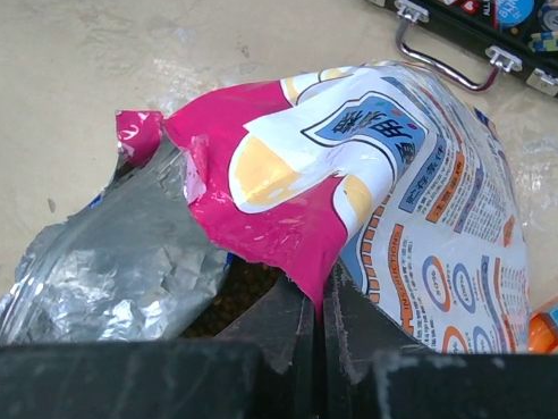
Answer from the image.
**For this image, determine the depth of point (133, 58). [millimeters] Use a full sentence.**
From where the picture was taken, point (133, 58) is about 508 millimeters away.

**How much distance lies between point (212, 32) and point (321, 9), point to point? [millimeters] Use a full sentence.**
Between point (212, 32) and point (321, 9), the distance is 113 millimeters.

**What depth would a depth sensor at the camera report for point (212, 32)? [millimeters] Use a full sentence.**
In camera coordinates, point (212, 32) has a depth of 502 millimeters.

